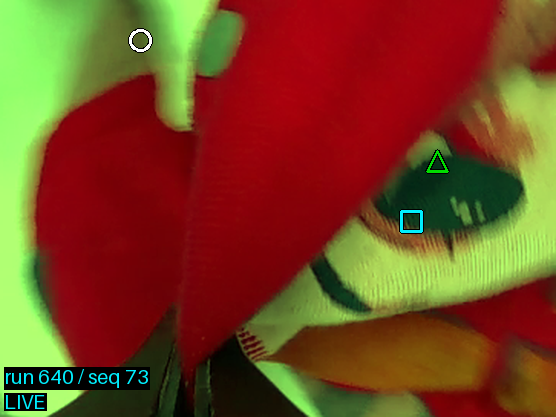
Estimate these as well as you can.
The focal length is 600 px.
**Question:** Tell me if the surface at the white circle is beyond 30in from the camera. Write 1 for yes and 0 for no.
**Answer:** 0

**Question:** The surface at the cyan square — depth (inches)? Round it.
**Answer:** 7

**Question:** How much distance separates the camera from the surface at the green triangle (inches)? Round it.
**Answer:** 7

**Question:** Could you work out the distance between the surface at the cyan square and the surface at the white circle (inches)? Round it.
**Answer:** 9

